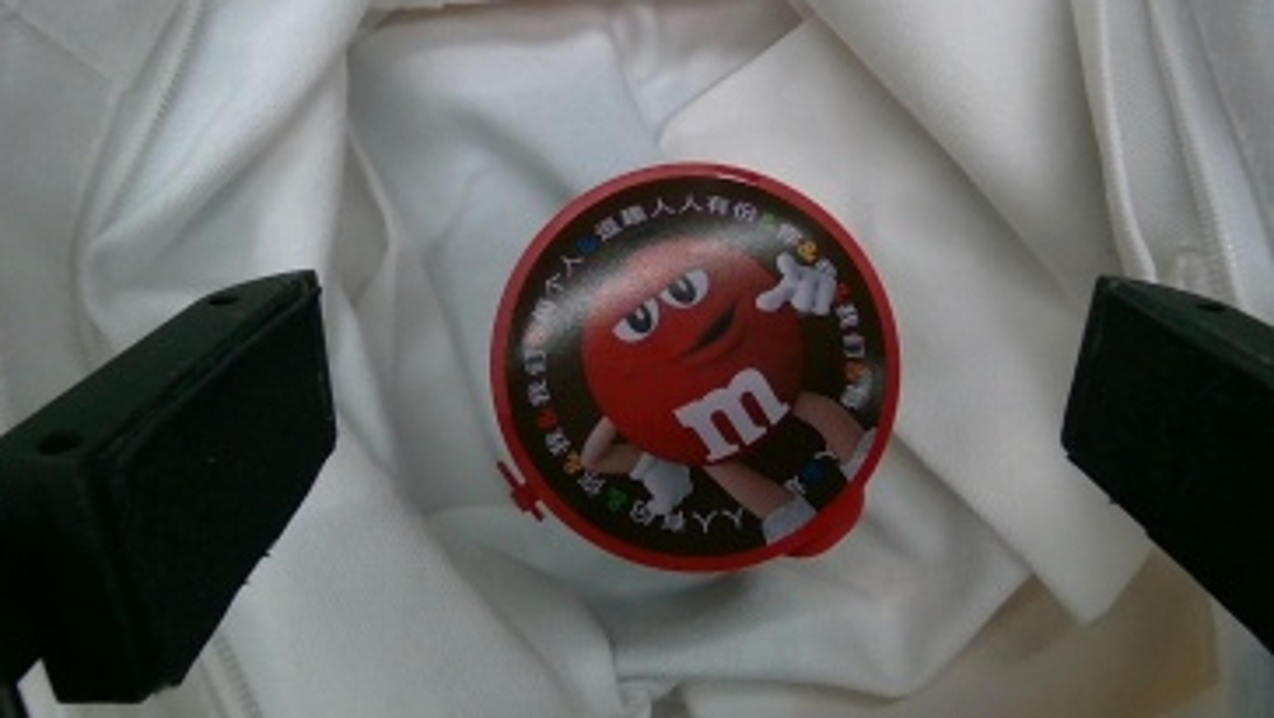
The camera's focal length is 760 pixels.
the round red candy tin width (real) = 6.4 cm
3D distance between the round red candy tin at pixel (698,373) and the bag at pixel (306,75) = 10.6 cm
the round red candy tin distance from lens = 11.6 cm
